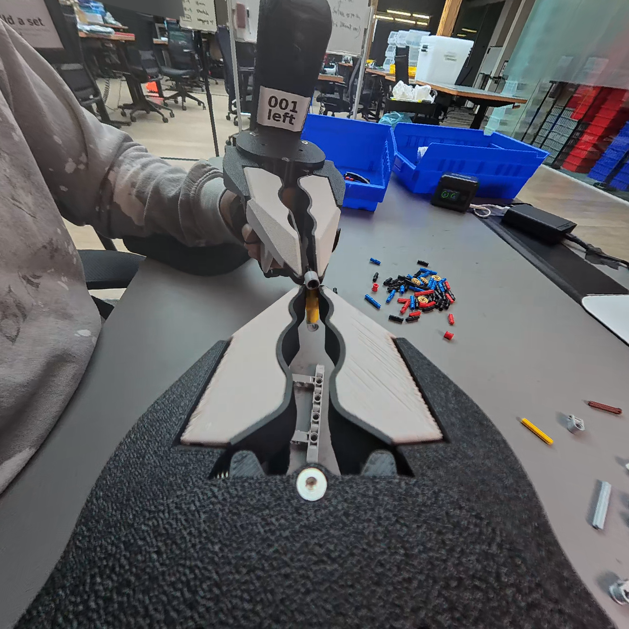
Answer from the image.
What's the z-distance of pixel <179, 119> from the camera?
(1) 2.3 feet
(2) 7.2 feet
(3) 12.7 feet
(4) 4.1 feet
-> (3)
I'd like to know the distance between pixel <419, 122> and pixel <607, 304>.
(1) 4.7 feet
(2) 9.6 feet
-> (2)
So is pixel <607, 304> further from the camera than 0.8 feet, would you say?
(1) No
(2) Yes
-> (2)
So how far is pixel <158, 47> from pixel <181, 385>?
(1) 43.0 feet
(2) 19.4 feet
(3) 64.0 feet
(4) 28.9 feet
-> (2)
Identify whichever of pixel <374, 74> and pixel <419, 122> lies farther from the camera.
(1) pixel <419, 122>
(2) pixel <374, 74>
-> (2)
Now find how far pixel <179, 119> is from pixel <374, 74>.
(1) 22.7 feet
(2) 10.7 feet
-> (2)
